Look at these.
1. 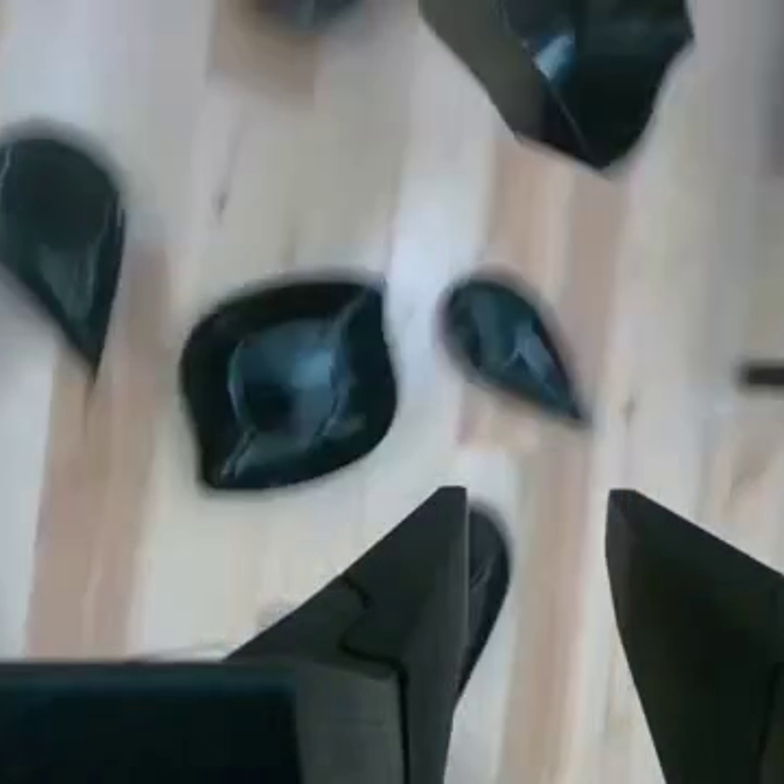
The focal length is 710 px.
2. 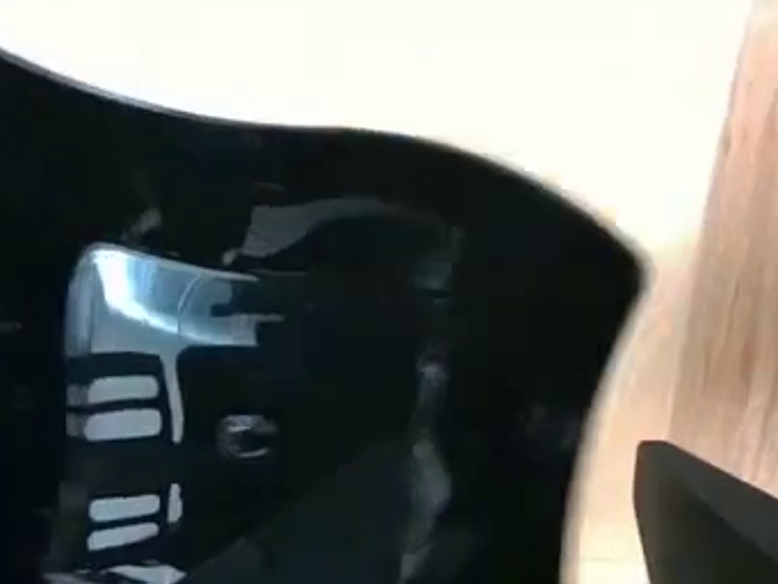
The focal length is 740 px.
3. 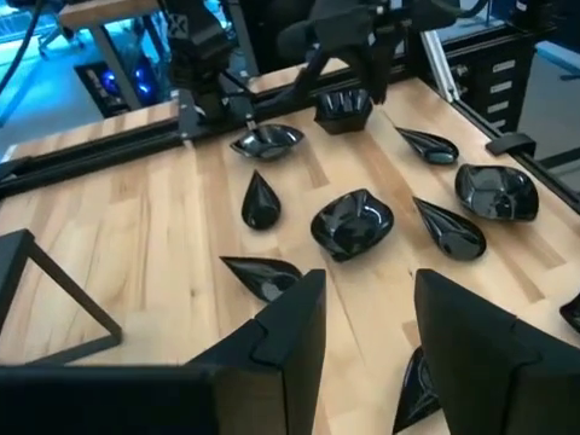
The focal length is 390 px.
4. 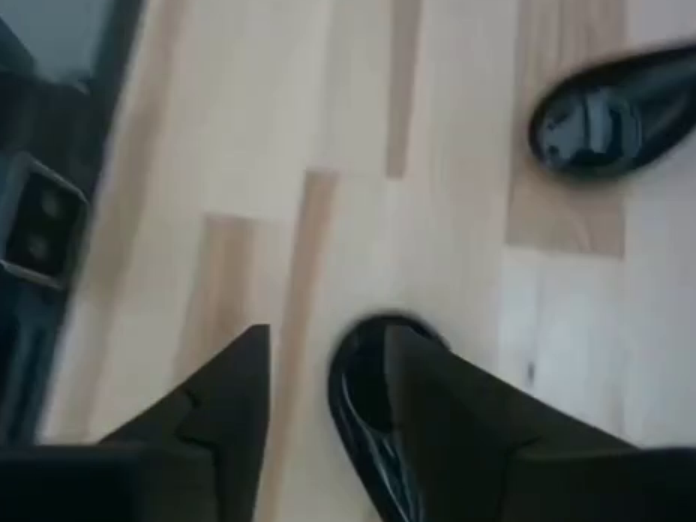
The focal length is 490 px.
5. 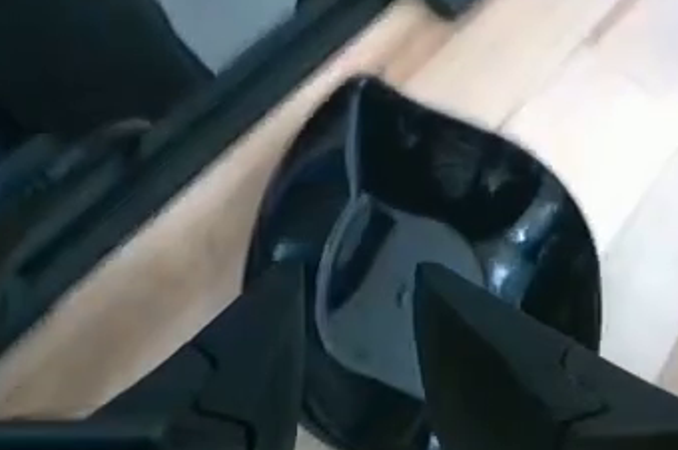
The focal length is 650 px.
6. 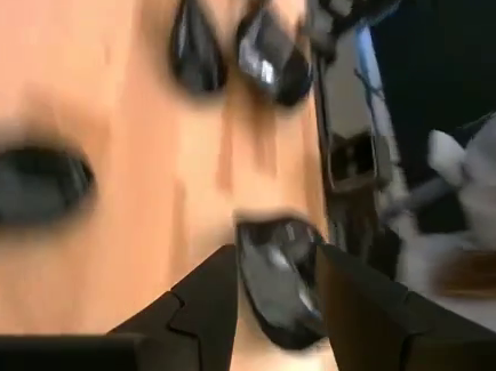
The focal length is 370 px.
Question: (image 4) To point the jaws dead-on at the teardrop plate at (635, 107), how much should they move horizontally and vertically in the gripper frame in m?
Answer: right by 0.133 meters, then up by 0.045 meters

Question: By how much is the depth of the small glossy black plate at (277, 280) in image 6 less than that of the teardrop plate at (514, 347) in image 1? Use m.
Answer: 0.123 meters

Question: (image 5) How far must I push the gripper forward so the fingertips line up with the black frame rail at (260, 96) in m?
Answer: 0.090 meters

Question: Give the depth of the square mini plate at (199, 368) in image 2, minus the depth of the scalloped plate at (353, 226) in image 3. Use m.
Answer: -0.306 meters

